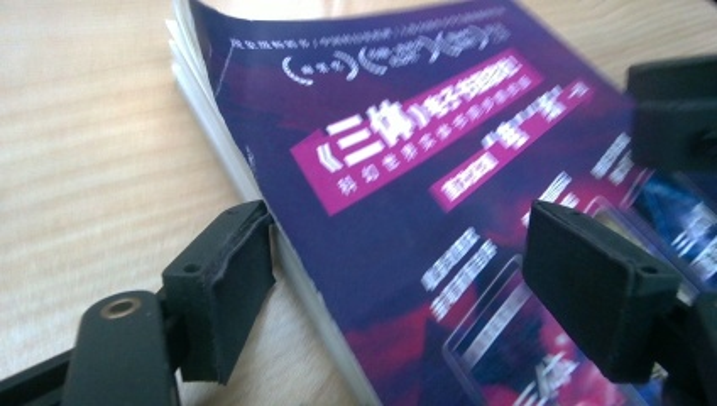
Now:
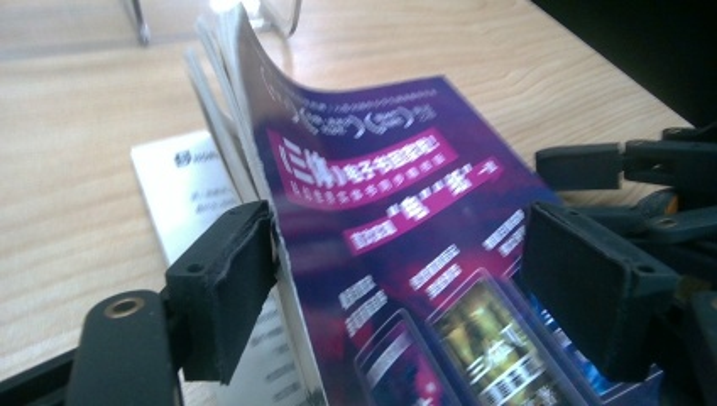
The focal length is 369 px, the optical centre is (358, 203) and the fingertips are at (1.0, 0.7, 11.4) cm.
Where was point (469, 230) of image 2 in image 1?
[574, 158]
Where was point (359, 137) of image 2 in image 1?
[434, 62]
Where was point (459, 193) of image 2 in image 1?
[554, 118]
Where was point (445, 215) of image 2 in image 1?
[545, 142]
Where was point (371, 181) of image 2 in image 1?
[458, 110]
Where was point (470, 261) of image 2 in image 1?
[585, 190]
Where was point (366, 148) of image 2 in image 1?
[443, 74]
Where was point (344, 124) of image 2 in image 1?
[415, 48]
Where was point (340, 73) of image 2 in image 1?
out of view
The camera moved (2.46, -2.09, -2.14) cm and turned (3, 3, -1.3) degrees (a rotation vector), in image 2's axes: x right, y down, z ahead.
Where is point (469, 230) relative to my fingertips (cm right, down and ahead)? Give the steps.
Same point in image 1: (574, 158)
Lens distortion: small
Without the rotation = (574, 158) rotated by (-3, -3, 1.3) degrees = (549, 183)
Disparity in x = 549 - 469 = 80 px
Pixels from centre = 549 - 358 = 191 px
Depth = (focal length * move right - pixels from centre * move ahead) / disparity = (369 * 2.46 - 191 * (-2.14)) / 80 = (907.74 - (-408.74)) / 80 = 1316.48 / 80 = 16.5 cm
Right of the camera = (x - centre x) * depth / focal length = (469 - 358) * 16.5 / 369 = 5.0 cm
Down from the camera = (y - centre y) * depth / focal length = (230 - 203) * 16.5 / 369 = 1.2 cm
From the fingertips = (right, down, depth) - fingertips = (5.0, 1.2, 16.5) - (1.0, 0.7, 11.4) = (4.0, 0.5, 5.1) cm
Would the fingertips close on that exact spot? no
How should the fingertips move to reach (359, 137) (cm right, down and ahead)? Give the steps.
Same point in image 1: (434, 62)
Lens distortion: small
Without the rotation = (434, 62) rotated by (-3, -3, 1.3) degrees = (416, 86)
Disparity in x = 416 - 359 = 57 px
Pixels from centre = 416 - 358 = 58 px
Depth = (focal length * move right - pixels from centre * move ahead) / disparity = (369 * 2.46 - 58 * (-2.14)) / 57 = (907.74 - (-124.12)) / 57 = 1031.86 / 57 = 18.1 cm
Right of the camera = (x - centre x) * depth / focal length = (359 - 358) * 18.1 / 369 = 0.0 cm
Down from the camera = (y - centre y) * depth / focal length = (137 - 203) * 18.1 / 369 = -3.2 cm
From the fingertips = (right, down, depth) - fingertips = (0.0, -3.2, 18.1) - (1.0, 0.7, 11.4) = (-1.0, -3.9, 6.7) cm
Would the fingertips close on that exact spot? no
